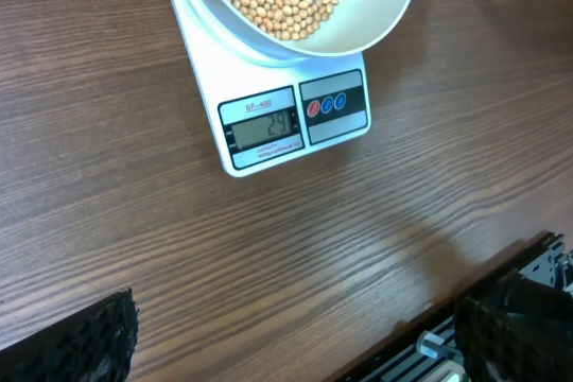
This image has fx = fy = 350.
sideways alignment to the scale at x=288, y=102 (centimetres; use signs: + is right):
-1.3
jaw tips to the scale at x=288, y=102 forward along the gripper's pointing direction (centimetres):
22.2
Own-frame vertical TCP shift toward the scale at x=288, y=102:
up
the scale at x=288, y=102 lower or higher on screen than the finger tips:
higher
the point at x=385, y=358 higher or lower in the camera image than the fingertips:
lower
